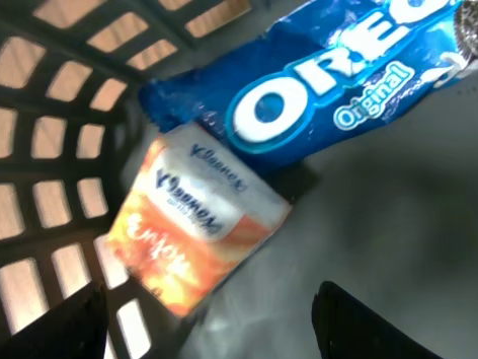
Turned a quarter turn counterclockwise, would the small orange packet at (x=201, y=212) sit above the blue biscuit packet at (x=346, y=61) in the picture?
Answer:
no
If the two vertical halves of the frame changed places, would the blue biscuit packet at (x=346, y=61) be found to the right of the centre line?
Answer:
no
If pixels are streamed from the bottom row upward, does the blue biscuit packet at (x=346, y=61) arrive before the small orange packet at (x=201, y=212)?
Answer:
no
